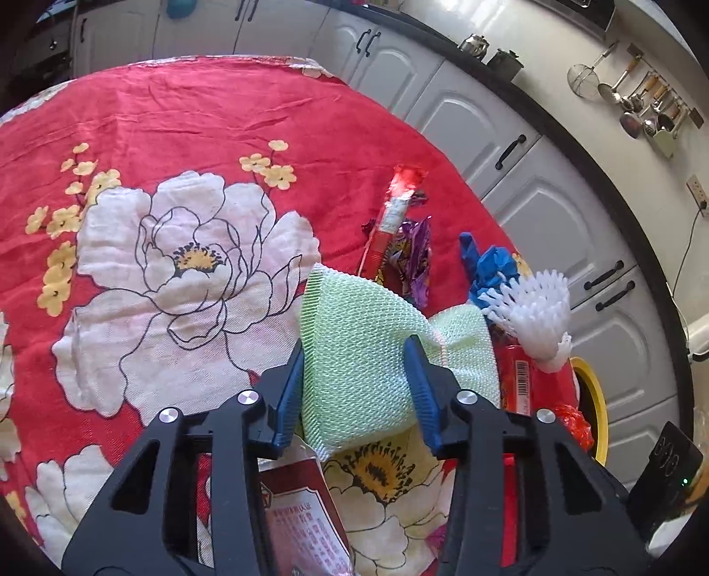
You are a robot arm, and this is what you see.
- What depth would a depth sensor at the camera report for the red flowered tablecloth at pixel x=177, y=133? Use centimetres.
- 16.4 centimetres
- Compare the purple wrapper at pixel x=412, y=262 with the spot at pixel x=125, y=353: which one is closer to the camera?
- the spot at pixel x=125, y=353
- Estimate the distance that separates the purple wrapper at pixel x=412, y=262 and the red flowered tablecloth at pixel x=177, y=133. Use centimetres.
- 21.1 centimetres
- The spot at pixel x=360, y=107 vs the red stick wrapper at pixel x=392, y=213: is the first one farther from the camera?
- yes
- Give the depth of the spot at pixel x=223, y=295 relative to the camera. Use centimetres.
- 12.6 centimetres
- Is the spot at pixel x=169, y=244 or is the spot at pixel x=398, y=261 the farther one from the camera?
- the spot at pixel x=398, y=261
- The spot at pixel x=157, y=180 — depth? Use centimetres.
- 13.6 centimetres
